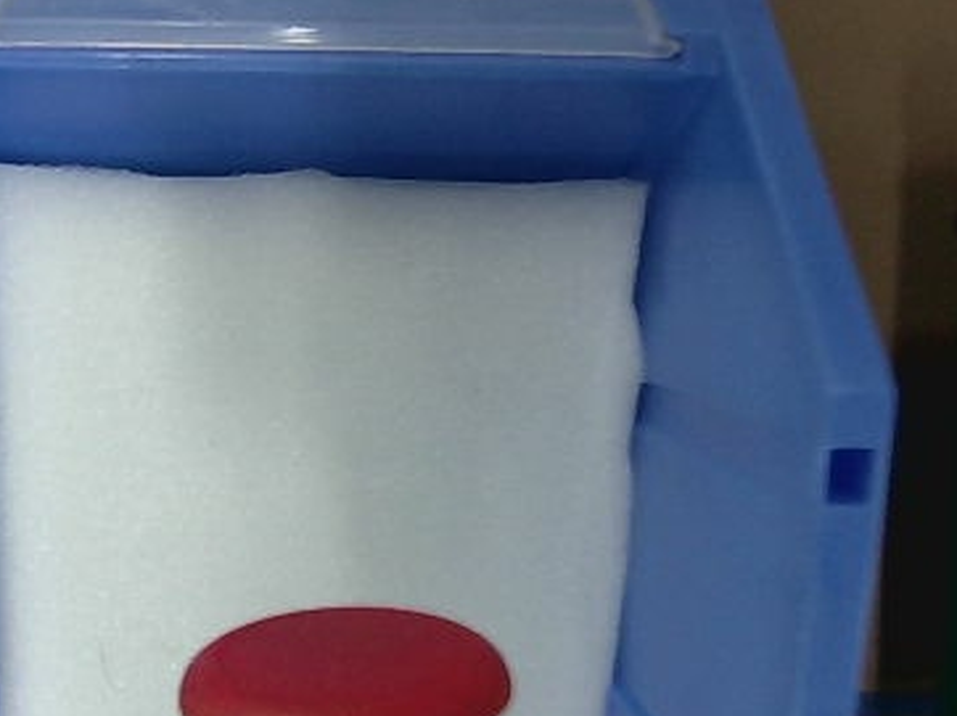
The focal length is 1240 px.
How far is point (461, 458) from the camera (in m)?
0.32
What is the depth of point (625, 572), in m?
0.32
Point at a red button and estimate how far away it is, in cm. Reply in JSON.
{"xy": [331, 696], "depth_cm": 15.0}
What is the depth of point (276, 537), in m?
0.32
